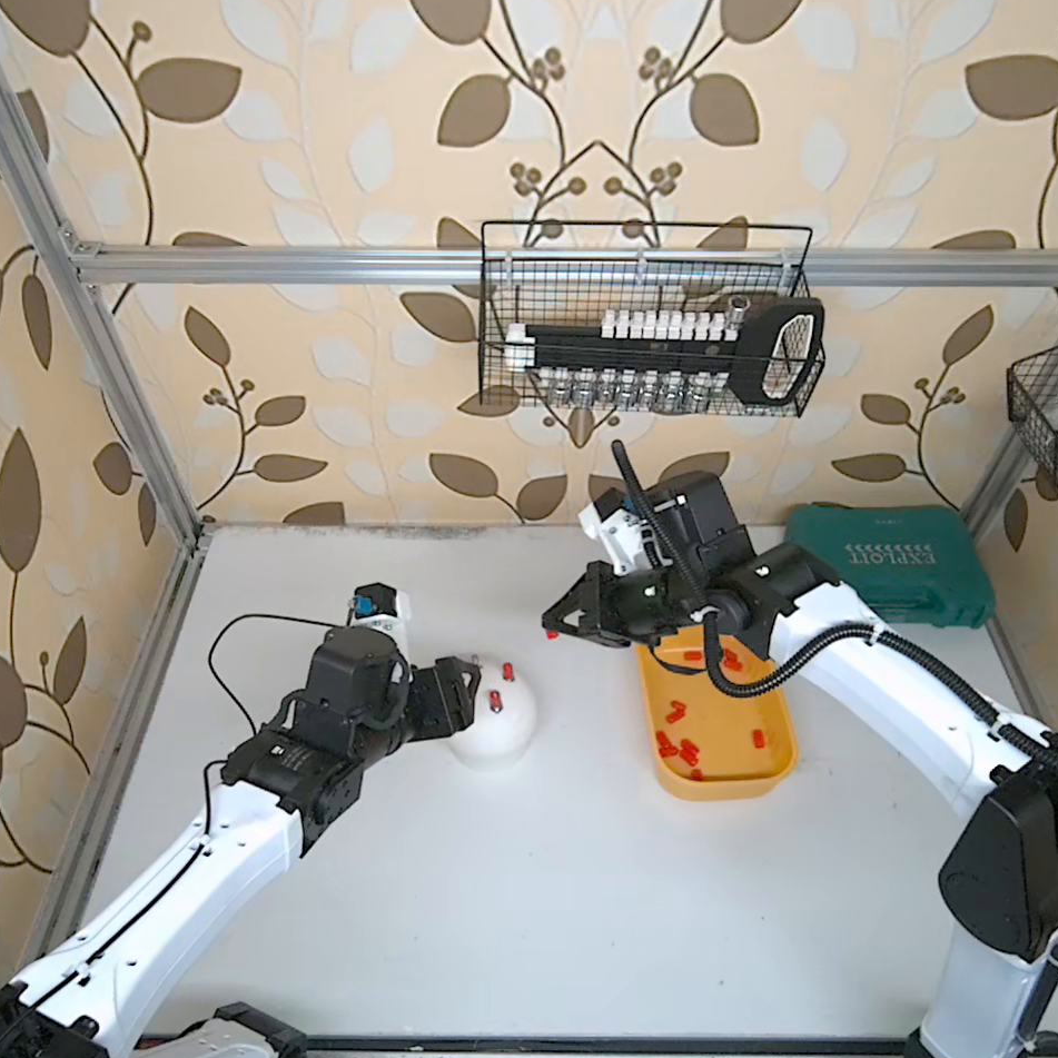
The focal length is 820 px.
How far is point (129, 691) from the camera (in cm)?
110.5
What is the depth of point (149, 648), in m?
1.155
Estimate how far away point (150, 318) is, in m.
1.012
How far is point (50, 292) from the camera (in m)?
0.938
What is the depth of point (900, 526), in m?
1.173
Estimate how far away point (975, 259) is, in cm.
94.3
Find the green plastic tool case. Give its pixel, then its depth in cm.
(911, 563), 111.9 cm
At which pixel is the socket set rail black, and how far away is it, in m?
(768, 352), 0.855 m
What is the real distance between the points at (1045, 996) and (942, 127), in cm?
81.3
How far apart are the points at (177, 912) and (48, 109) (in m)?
0.824
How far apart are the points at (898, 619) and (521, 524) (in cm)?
55.3
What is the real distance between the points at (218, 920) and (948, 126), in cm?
98.4
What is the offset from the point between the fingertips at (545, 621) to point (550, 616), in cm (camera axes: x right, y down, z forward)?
0.4, -0.5, -1.3
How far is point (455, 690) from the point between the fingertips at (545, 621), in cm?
13.2
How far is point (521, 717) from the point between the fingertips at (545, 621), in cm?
15.2
